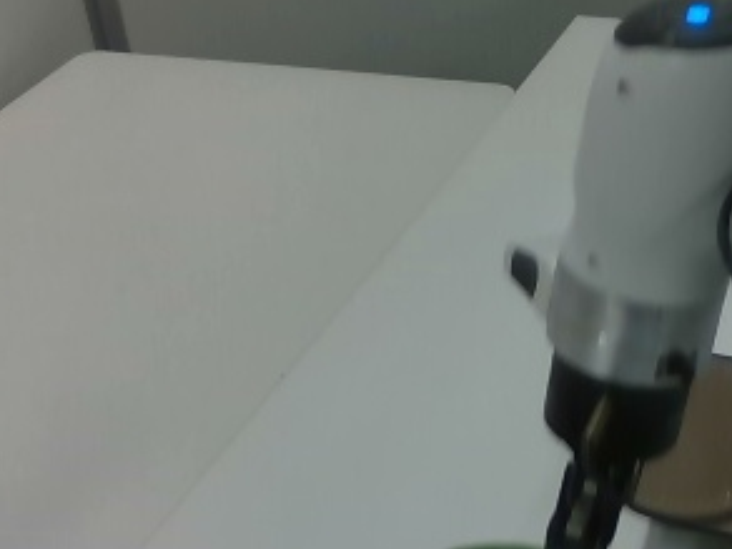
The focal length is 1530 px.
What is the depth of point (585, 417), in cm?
78.6
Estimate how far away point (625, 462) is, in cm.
79.7
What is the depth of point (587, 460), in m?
0.798
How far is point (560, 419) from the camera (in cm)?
79.8
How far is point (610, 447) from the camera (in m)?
0.791
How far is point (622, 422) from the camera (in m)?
0.781
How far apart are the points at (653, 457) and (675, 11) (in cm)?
23.0
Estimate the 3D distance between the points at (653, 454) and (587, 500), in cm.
4.2
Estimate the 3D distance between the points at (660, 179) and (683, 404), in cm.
14.8
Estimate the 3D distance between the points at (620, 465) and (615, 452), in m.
0.009
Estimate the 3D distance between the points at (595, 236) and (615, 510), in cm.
16.8
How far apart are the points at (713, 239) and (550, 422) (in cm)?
14.1
